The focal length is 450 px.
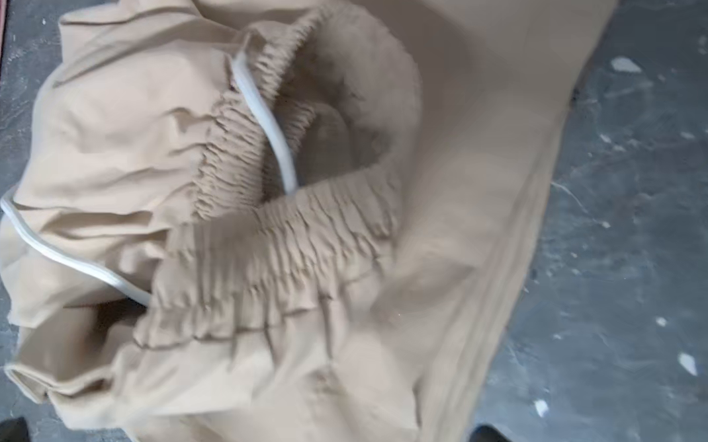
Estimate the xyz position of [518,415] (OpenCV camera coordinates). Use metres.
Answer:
(0.064, 0.074, 0.209)

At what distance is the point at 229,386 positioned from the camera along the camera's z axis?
142 millimetres

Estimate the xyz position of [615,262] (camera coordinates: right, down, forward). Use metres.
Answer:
(0.095, 0.014, 0.198)

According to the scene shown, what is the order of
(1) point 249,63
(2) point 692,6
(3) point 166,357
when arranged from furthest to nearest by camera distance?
(2) point 692,6
(1) point 249,63
(3) point 166,357

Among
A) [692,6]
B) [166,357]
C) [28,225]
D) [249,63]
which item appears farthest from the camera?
[28,225]

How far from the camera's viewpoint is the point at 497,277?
0.204m

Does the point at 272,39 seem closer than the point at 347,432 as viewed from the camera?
Yes

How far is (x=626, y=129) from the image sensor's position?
0.195 meters

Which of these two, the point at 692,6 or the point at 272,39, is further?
the point at 692,6

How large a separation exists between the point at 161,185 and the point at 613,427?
207mm

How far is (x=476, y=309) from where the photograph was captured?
0.671 ft

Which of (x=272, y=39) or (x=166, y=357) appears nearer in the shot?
(x=166, y=357)

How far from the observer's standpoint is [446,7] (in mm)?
208

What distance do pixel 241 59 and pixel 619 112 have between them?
146 millimetres

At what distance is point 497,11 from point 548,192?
0.075m

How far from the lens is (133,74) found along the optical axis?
19.5 cm

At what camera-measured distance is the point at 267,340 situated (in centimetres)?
14.2

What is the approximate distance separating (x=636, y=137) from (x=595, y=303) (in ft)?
0.201

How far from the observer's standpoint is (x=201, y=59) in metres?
0.191

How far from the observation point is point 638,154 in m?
0.194

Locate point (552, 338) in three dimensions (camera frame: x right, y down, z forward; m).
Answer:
(0.075, 0.043, 0.204)

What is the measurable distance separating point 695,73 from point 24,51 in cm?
40.5

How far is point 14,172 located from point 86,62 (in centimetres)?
17.1
